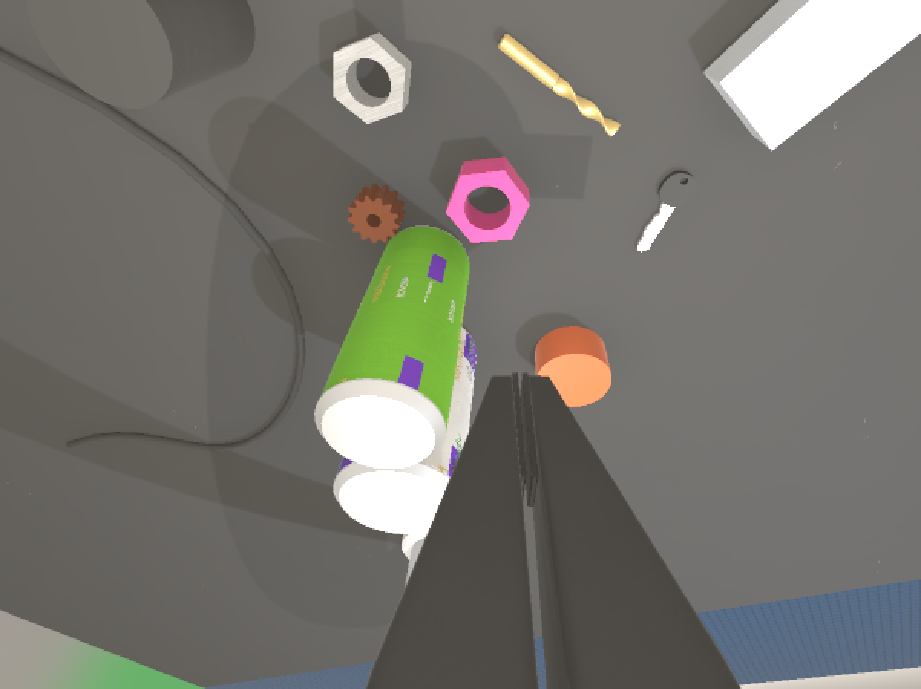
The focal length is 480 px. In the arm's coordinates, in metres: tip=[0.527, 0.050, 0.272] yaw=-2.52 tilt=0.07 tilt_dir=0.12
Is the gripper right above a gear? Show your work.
Gear: pixel (379, 205)
Going straight down, the gripper lands at: (517, 150)
Offset right in the picture ≈ -0.072 m
Offset up in the picture ≈ -0.026 m
Picture right, in the arm's axes = (cos(yaw), sin(yaw)) = (cos(-2.52), sin(-2.52)) = (-0.813, -0.582)
Picture up, in the arm's axes = (-sin(yaw), cos(yaw)) = (0.582, -0.813)
Move = offset right · picture right + offset up · picture up = -0.072 · (-0.813, -0.582) + (-0.026) · (0.582, -0.813) = (0.043, 0.063) m
Goal = tip + move = (0.527, 0.050) + (0.043, 0.063) = (0.570, 0.113) m
Distance to move = √(0.043² + 0.063²) = 0.076 m
Lined up (within 0.02 m)? 0.076 ≥ 0.02, so no
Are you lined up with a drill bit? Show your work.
Drill bit: pixel (553, 81)
Going straight down, the gripper lands at: (517, 150)
Offset right in the picture ≈ 0.015 m
Offset up in the picture ≈ 0.035 m
Picture right, in the arm's axes = (cos(yaw), sin(yaw)) = (cos(-2.52), sin(-2.52)) = (-0.813, -0.582)
Picture up, in the arm's axes = (-sin(yaw), cos(yaw)) = (0.582, -0.813)
Move = offset right · picture right + offset up · picture up = 0.015 · (-0.813, -0.582) + 0.035 · (0.582, -0.813) = (0.008, -0.037) m
Goal = tip + move = (0.527, 0.050) + (0.008, -0.037) = (0.535, 0.013) m
Distance to move = √(0.008² + (-0.037)²) = 0.038 m
Lined up (within 0.02 m)? 0.038 ≥ 0.02, so no
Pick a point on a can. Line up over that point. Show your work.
Can: pixel (399, 355)
Going straight down, the gripper lands at: (517, 150)
Offset right in the picture ≈ -0.045 m
Offset up in the picture ≈ -0.044 m
Picture right, in the arm's axes = (cos(yaw), sin(yaw)) = (cos(-2.52), sin(-2.52)) = (-0.813, -0.582)
Picture up, in the arm's axes = (-sin(yaw), cos(yaw)) = (0.582, -0.813)
Move = offset right · picture right + offset up · picture up = -0.045 · (-0.813, -0.582) + (-0.044) · (0.582, -0.813) = (0.011, 0.062) m
Goal = tip + move = (0.527, 0.050) + (0.011, 0.062) = (0.538, 0.112) m
Distance to move = √(0.011² + 0.062²) = 0.063 m
Lined up before the move (within 0.02 m)? 0.063 ≥ 0.02, so no
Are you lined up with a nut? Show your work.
Nut: pixel (483, 221)
Going straight down, the gripper lands at: (517, 150)
Offset right in the picture ≈ -0.017 m
Offset up in the picture ≈ -0.036 m
Picture right, in the arm's axes = (cos(yaw), sin(yaw)) = (cos(-2.52), sin(-2.52)) = (-0.813, -0.582)
Picture up, in the arm's axes = (-sin(yaw), cos(yaw)) = (0.582, -0.813)
Move = offset right · picture right + offset up · picture up = -0.017 · (-0.813, -0.582) + (-0.036) · (0.582, -0.813) = (-0.007, 0.039) m
Goal = tip + move = (0.527, 0.050) + (-0.007, 0.039) = (0.520, 0.089) m
Distance to move = √((-0.007)² + 0.039²) = 0.040 m
Lined up (within 0.02 m)? 0.040 ≥ 0.02, so no
